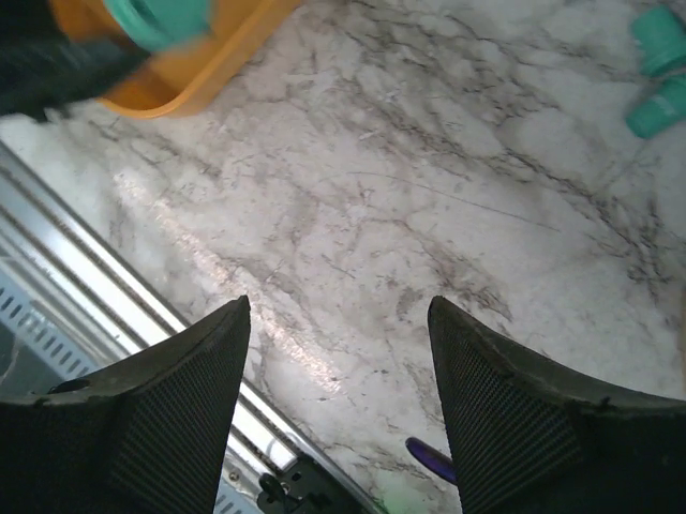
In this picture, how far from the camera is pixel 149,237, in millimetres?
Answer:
379
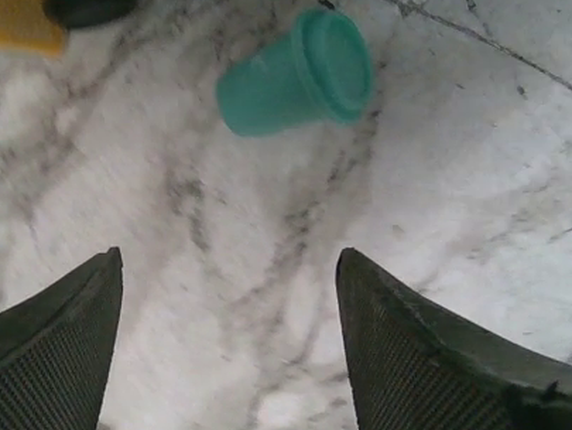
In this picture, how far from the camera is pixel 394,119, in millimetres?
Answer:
184
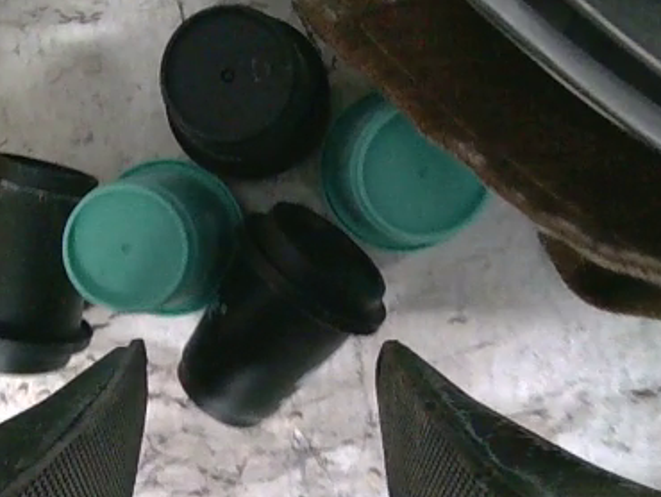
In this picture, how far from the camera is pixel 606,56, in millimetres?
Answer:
80
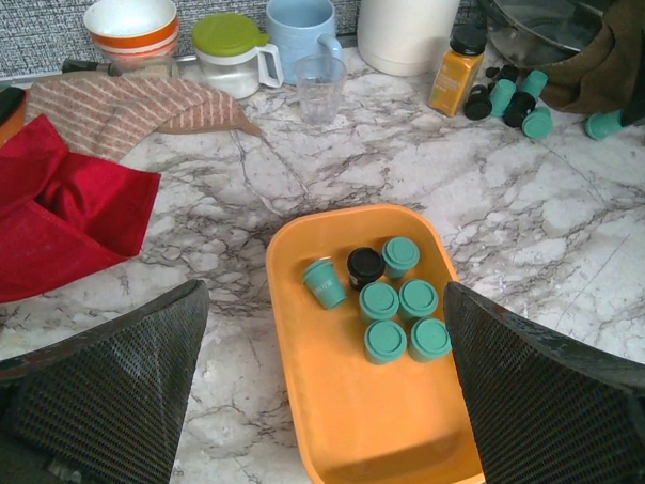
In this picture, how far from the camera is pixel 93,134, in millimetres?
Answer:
487
